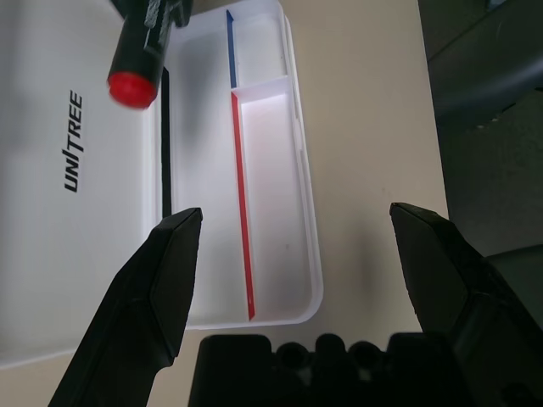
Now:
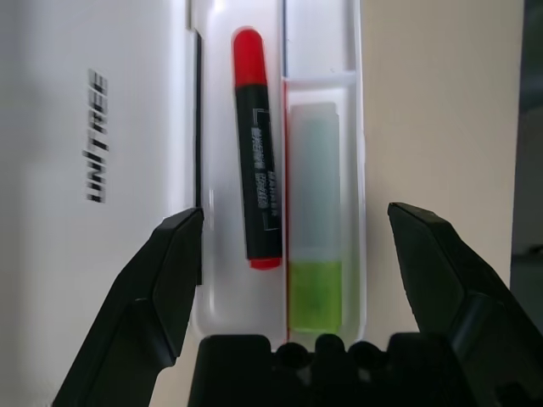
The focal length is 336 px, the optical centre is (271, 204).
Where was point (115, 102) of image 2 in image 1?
[90, 115]
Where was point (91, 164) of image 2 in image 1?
[69, 160]
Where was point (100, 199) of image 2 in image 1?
[76, 190]
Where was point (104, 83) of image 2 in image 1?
[79, 99]
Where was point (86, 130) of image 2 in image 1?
[66, 134]
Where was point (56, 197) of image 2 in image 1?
[36, 182]
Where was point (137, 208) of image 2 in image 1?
[111, 201]
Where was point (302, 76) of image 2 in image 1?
[248, 85]
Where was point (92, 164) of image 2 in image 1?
[70, 160]
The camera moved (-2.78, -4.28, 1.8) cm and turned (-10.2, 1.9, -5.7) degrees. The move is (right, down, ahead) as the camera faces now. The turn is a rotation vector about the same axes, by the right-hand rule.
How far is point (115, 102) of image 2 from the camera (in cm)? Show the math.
In image 1: (90, 115)
Lens distortion: small
Corrected for the turn = (90, 115) rotated by (10.2, -1.9, 5.7) degrees = (75, 24)
Disparity in y = 24 − 102 = -78 px
Pixels from centre = 24 − 204 = -180 px
Depth = (focal length × move down − pixels from centre × move ahead) / disparity = (336 × (-4.28) − (-180) × 1.8) / (-78) = (-1438.08 − (-324)) / (-78) = -1114.08 / (-78) = 14.3 cm
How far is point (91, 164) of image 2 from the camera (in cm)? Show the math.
In image 1: (69, 160)
Lens distortion: small
Corrected for the turn = (69, 160) rotated by (10.2, -1.9, 5.7) degrees = (52, 73)
Disparity in y = 73 − 164 = -91 px
Pixels from centre = 73 − 204 = -131 px
Depth = (focal length × move down − pixels from centre × move ahead) / disparity = (336 × (-4.28) − (-131) × 1.8) / (-91) = (-1438.08 − (-235.8)) / (-91) = -1202.28 / (-91) = 13.2 cm
